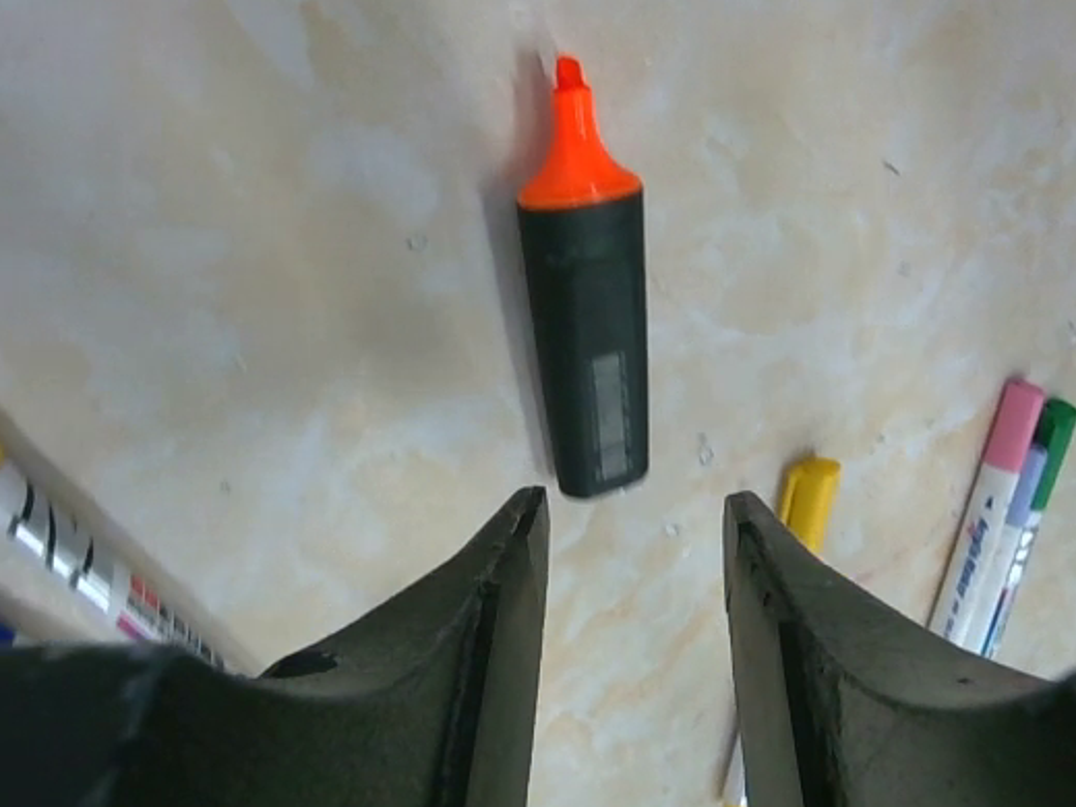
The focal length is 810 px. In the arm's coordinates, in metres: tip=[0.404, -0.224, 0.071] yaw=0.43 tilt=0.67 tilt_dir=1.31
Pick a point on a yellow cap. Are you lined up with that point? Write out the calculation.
Yellow cap: pixel (812, 485)
Going straight down, the gripper lands at: (558, 432)
Error right in the picture: about 0.081 m
Error up in the picture: about -0.036 m
Picture right, in the arm's axes = (cos(yaw), sin(yaw)) = (cos(0.43), sin(0.43)) = (0.909, 0.417)
Picture up, in the arm's axes = (-sin(yaw), cos(yaw)) = (-0.417, 0.909)
Move = error right * picture right + error up * picture up = 0.081 * (0.909, 0.417) + (-0.036) * (-0.417, 0.909) = (0.089, 0.001) m
Target = tip + move = (0.404, -0.224) + (0.089, 0.001) = (0.493, -0.223) m
Length of the move = sqrt(0.089^2 + 0.001^2) = 0.089 m
Lined up (within 0.02 m)? 0.089 >= 0.02, so no
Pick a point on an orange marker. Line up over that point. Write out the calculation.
Orange marker: pixel (580, 210)
Going straight down, the gripper lands at: (558, 432)
Error right in the picture: about 0.005 m
Error up in the picture: about 0.051 m
Picture right, in the arm's axes = (cos(yaw), sin(yaw)) = (cos(0.43), sin(0.43)) = (0.909, 0.417)
Picture up, in the arm's axes = (-sin(yaw), cos(yaw)) = (-0.417, 0.909)
Move = error right * picture right + error up * picture up = 0.005 * (0.909, 0.417) + 0.051 * (-0.417, 0.909) = (-0.017, 0.048) m
Target = tip + move = (0.404, -0.224) + (-0.017, 0.048) = (0.387, -0.176) m
Length of the move = sqrt((-0.017)^2 + 0.048^2) = 0.051 m
Lined up before moving (within 0.02 m)? 0.051 >= 0.02, so no
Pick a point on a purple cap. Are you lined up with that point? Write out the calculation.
Purple cap: pixel (1019, 512)
Going straight down, the gripper lands at: (558, 432)
Error right in the picture: about 0.181 m
Error up in the picture: about -0.072 m
Picture right, in the arm's axes = (cos(yaw), sin(yaw)) = (cos(0.43), sin(0.43)) = (0.909, 0.417)
Picture up, in the arm's axes = (-sin(yaw), cos(yaw)) = (-0.417, 0.909)
Move = error right * picture right + error up * picture up = 0.181 * (0.909, 0.417) + (-0.072) * (-0.417, 0.909) = (0.195, 0.010) m
Target = tip + move = (0.404, -0.224) + (0.195, 0.010) = (0.599, -0.214) m
Length of the move = sqrt(0.195^2 + 0.010^2) = 0.195 m
Lined up (within 0.02 m)? 0.195 >= 0.02, so no
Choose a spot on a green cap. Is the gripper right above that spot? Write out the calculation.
Green cap: pixel (1054, 429)
Going straight down, the gripper lands at: (558, 432)
Error right in the picture: about 0.190 m
Error up in the picture: about -0.041 m
Picture right, in the arm's axes = (cos(yaw), sin(yaw)) = (cos(0.43), sin(0.43)) = (0.909, 0.417)
Picture up, in the arm's axes = (-sin(yaw), cos(yaw)) = (-0.417, 0.909)
Move = error right * picture right + error up * picture up = 0.190 * (0.909, 0.417) + (-0.041) * (-0.417, 0.909) = (0.190, 0.042) m
Target = tip + move = (0.404, -0.224) + (0.190, 0.042) = (0.594, -0.182) m
Length of the move = sqrt(0.190^2 + 0.042^2) = 0.195 m
Lined up (within 0.02 m)? 0.195 >= 0.02, so no
